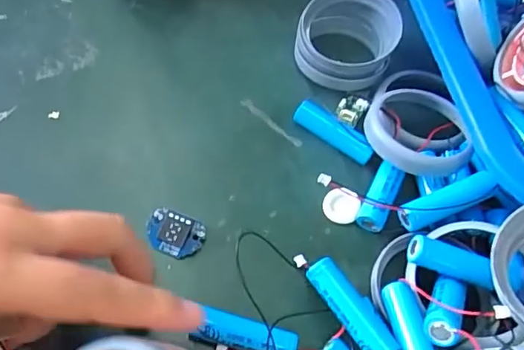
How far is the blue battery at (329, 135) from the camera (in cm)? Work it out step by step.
Endpoints: (297, 107), (372, 156)
True span ≈ 5.1 cm
Apparent span = √((372 - 297)² + (156 - 107)²) = 90 px
Focal length ≈ 500 px
Depth = focal length × true span / apparent span = 500 × 5.1 / 90 = 28.3 cm
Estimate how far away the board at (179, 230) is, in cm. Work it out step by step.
Endpoints: (147, 222), (202, 246)
True span ≈ 3.1 cm
Apparent span = √((202 - 147)² + (246 - 222)²) = 60 px
Depth = focal length × true span / apparent span = 500 × 3.1 / 60 = 25.8 cm
